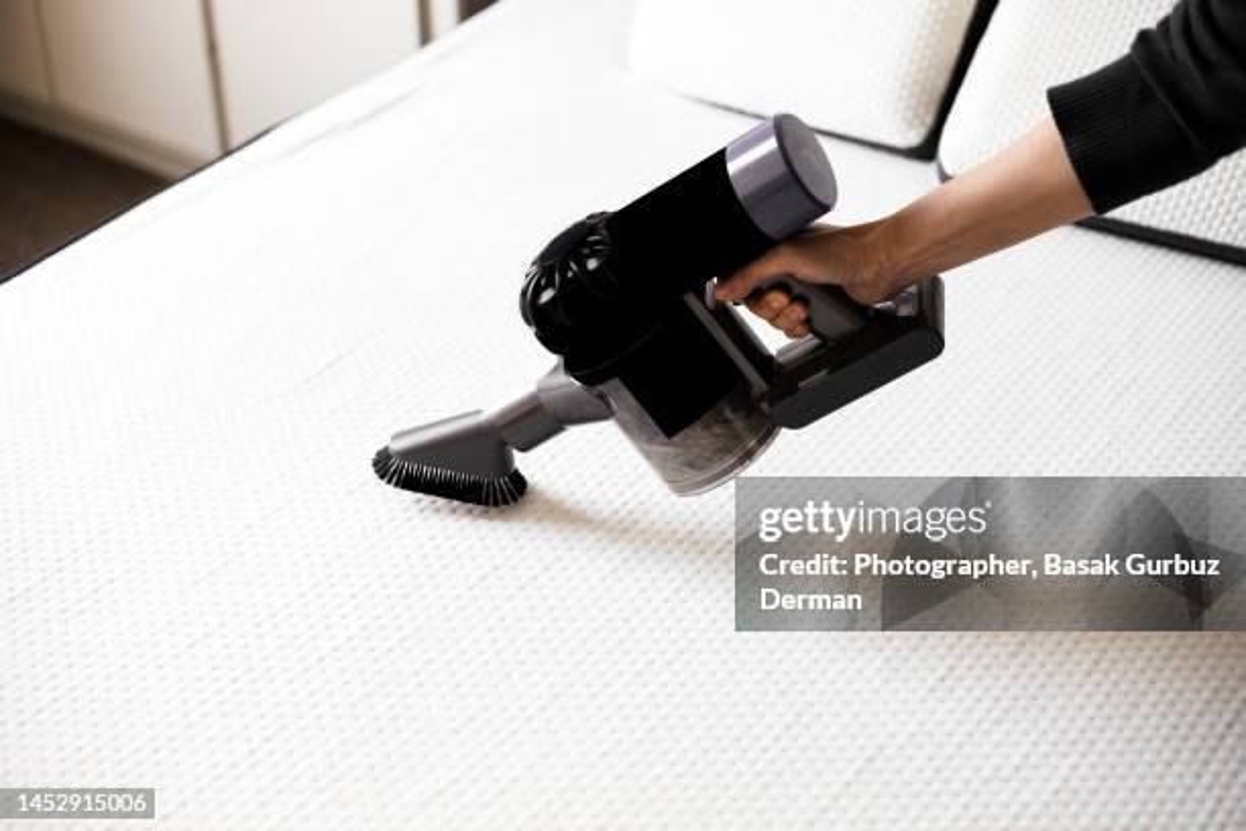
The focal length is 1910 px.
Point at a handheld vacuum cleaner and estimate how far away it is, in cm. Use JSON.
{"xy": [678, 335], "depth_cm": 143.8}
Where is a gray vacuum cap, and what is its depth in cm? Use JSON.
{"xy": [780, 176], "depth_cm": 135.3}
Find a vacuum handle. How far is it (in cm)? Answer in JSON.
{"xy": [823, 306], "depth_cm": 143.3}
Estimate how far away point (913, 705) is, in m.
1.40
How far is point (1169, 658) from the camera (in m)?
1.44
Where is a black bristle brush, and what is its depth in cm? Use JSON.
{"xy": [487, 445], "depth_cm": 154.7}
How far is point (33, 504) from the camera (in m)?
1.55
